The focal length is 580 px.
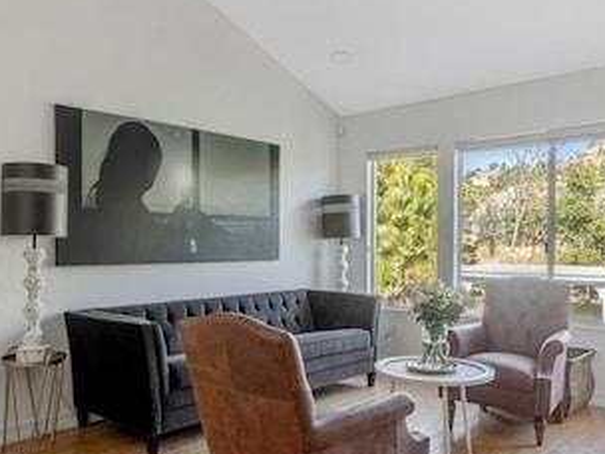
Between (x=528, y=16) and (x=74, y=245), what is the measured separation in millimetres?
3529

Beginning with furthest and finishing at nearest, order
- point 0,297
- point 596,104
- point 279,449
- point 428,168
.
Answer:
point 428,168, point 596,104, point 0,297, point 279,449

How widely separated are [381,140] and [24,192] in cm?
361

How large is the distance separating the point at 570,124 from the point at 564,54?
0.56 m

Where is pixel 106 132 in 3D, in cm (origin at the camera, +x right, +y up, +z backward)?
(-142, 68, -413)

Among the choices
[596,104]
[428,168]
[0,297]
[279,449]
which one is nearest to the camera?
[279,449]

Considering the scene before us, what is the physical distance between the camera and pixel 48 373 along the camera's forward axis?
148 inches

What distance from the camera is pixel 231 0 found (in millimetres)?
4766

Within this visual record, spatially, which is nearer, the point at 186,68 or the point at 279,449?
the point at 279,449

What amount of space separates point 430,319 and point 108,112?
268cm

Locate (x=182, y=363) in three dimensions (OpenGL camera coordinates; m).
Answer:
(-0.74, -0.84, -3.51)

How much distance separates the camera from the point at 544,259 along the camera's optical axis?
495 centimetres

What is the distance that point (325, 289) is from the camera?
19.3 ft

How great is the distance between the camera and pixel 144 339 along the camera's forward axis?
3306 millimetres

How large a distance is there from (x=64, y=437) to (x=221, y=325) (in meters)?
2.25

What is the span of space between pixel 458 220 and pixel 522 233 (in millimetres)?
583

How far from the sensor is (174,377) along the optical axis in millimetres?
3472

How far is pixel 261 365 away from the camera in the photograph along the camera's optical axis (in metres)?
2.05

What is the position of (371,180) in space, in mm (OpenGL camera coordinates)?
(705, 482, -6106)

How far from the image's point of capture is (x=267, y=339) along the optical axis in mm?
2000

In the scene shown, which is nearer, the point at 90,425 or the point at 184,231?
the point at 90,425

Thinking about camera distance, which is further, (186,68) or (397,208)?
(397,208)

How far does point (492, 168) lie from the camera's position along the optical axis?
5.25 metres
